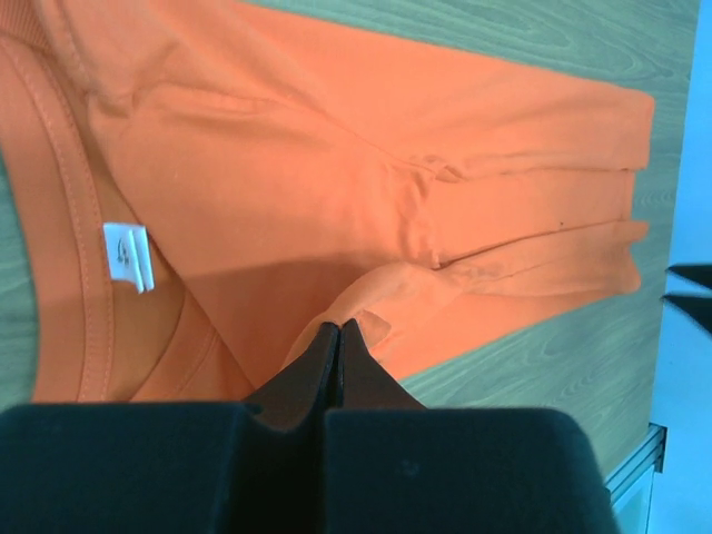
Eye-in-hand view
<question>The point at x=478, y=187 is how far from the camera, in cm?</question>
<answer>35.6 centimetres, roughly.</answer>
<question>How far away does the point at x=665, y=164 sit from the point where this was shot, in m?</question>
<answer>0.619 metres.</answer>
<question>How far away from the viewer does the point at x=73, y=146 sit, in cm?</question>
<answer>Approximately 18.1 centimetres.</answer>
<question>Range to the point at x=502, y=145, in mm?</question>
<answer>Approximately 360 millimetres.</answer>
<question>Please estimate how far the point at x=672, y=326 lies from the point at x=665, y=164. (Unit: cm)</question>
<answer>Somewhere around 26.7 centimetres.</answer>
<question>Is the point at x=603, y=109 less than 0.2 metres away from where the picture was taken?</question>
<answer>No.</answer>
